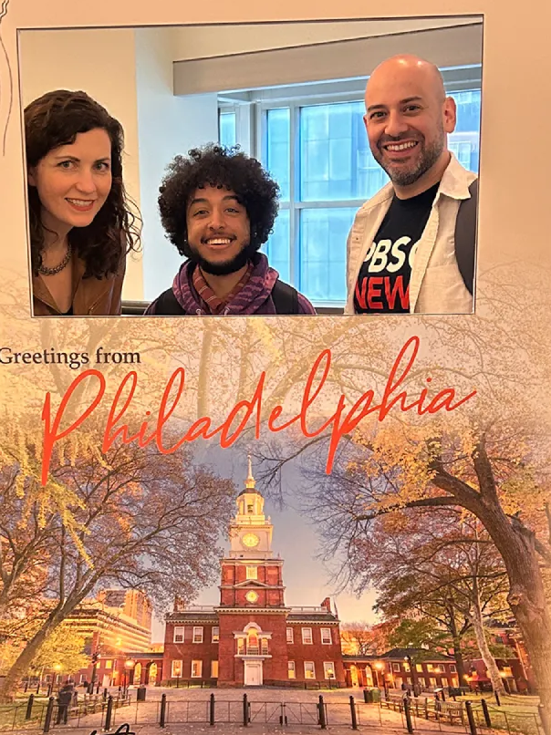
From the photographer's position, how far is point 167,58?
1.94 meters

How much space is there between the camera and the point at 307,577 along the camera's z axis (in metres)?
1.61

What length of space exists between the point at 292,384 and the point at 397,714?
0.56 m

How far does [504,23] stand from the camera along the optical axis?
4.75 feet

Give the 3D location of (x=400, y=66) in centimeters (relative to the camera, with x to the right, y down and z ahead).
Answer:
(17, -42, 147)

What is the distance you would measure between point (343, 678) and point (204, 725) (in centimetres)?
24

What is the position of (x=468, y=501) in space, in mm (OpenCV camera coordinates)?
(296, 206, 1586)

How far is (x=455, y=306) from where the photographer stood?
1.53 metres

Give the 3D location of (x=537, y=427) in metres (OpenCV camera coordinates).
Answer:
(0.39, 0.09, 1.56)

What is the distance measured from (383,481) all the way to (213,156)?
0.55m

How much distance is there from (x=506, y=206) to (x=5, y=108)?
2.40 ft

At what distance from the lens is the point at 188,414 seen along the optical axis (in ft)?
5.17

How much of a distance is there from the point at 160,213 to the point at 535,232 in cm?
54

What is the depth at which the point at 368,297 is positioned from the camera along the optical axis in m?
1.54

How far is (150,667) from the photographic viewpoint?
5.37 feet

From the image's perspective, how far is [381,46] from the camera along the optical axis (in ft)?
4.85

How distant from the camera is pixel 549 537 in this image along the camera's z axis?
5.23 feet

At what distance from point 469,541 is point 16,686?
76 cm
